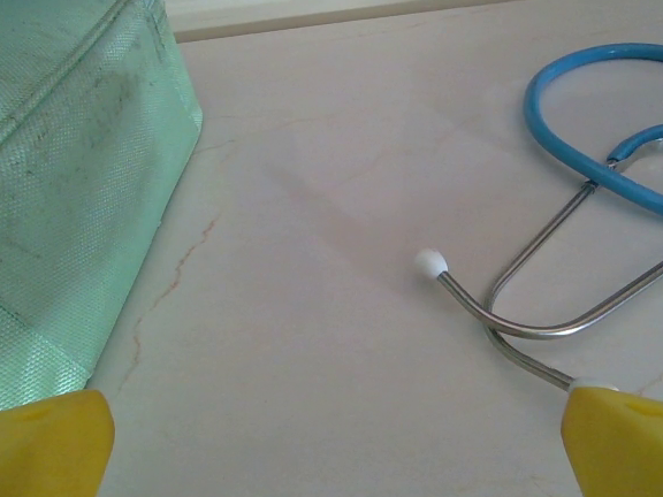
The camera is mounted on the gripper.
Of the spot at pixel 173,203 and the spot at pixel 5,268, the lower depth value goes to the spot at pixel 5,268.
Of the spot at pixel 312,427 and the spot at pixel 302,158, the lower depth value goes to the spot at pixel 312,427.
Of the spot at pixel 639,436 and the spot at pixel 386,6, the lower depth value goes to the spot at pixel 639,436.
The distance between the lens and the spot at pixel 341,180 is 243 millimeters.
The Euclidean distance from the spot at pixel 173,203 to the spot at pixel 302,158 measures 76 millimeters.
